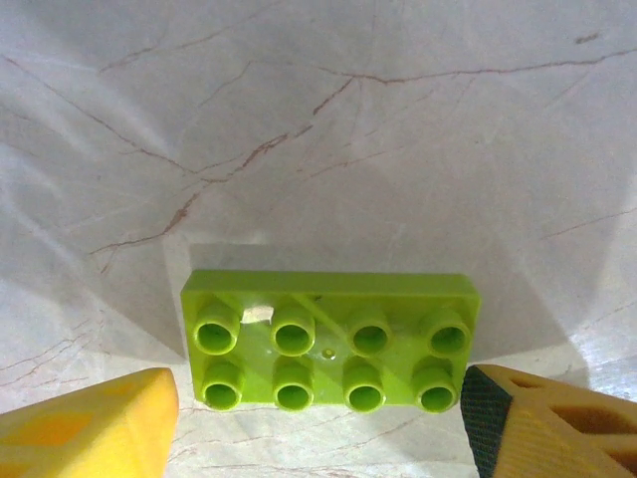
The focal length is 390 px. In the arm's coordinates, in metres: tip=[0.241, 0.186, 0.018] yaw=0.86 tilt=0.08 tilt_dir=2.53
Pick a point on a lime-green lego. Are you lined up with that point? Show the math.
Lime-green lego: at (328, 340)
Spot straight below the gripper: (320, 387)
Gap right in the picture: about 0.002 m
Gap up in the picture: about 0.013 m
Picture right, in the arm's axes = (cos(yaw), sin(yaw)) = (cos(0.86), sin(0.86)) = (0.652, 0.758)
Picture up, in the arm's axes = (-sin(yaw), cos(yaw)) = (-0.758, 0.652)
Move = gap right * picture right + gap up * picture up = 0.002 * (0.652, 0.758) + 0.013 * (-0.758, 0.652) = (-0.009, 0.010) m
Goal = tip + move = (0.241, 0.186) + (-0.009, 0.010) = (0.232, 0.196) m
Distance to move = sqrt((-0.009)^2 + 0.010^2) = 0.013 m
Lined up (within 0.02 m)? 0.013 < 0.02, so yes
